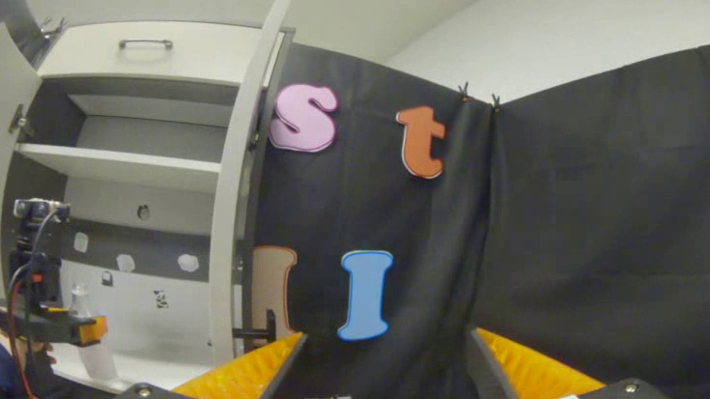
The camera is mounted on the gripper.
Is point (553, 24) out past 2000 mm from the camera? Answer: No.
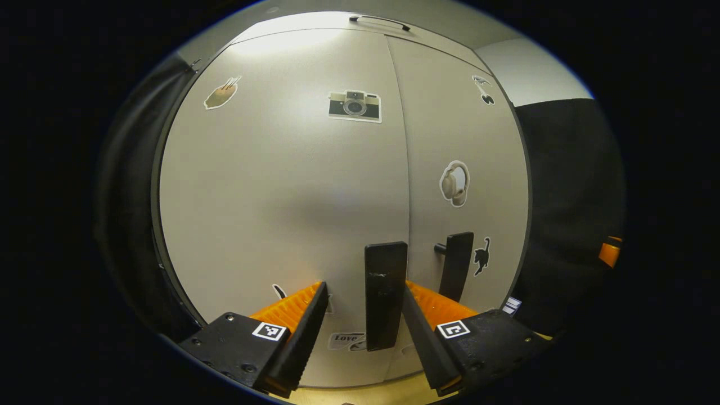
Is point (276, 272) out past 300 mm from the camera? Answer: No.
